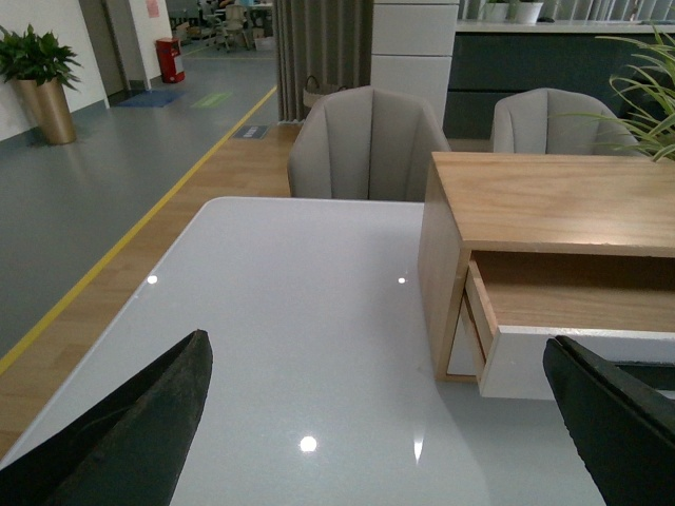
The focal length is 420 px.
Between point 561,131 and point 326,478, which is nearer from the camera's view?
point 326,478

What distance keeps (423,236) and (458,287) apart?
0.814 feet

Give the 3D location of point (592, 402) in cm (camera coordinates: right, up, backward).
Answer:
(5.2, -2.9, -8.4)

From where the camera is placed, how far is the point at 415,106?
3.544 feet

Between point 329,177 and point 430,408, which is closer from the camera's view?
point 430,408

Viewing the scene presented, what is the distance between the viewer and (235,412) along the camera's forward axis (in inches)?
19.54

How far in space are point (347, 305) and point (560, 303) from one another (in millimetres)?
315

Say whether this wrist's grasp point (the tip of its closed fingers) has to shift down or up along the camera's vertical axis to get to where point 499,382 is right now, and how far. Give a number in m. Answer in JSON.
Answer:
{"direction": "down", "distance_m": 0.082}

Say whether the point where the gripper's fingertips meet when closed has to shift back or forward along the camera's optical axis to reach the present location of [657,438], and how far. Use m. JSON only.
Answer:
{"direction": "back", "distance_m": 0.032}

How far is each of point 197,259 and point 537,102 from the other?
1.08 metres

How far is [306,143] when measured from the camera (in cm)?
106.9

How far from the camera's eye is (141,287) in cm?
70.3

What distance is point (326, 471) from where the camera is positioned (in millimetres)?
436

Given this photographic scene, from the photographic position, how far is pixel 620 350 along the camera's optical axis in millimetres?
330

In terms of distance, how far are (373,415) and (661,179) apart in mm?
485

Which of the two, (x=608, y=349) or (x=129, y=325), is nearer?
(x=608, y=349)

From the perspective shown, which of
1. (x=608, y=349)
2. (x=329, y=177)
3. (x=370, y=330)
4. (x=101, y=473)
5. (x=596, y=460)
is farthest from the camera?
(x=329, y=177)

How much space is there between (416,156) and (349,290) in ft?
1.85

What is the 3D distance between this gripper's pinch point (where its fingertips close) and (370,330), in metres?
0.52

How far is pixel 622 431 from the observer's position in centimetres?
7.7

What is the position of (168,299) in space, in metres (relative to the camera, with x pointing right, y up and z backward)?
(-0.272, -0.066, -0.677)

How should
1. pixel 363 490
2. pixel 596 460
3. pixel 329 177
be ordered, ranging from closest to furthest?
pixel 596 460 < pixel 363 490 < pixel 329 177

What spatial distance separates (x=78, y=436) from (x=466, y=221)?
417 millimetres

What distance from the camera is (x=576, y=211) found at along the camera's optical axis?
463mm

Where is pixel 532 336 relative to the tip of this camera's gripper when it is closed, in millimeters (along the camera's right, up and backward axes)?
(142, -39, -223)

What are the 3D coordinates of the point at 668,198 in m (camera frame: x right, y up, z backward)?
(0.396, 0.072, -0.498)

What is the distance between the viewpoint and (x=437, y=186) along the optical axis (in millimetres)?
559
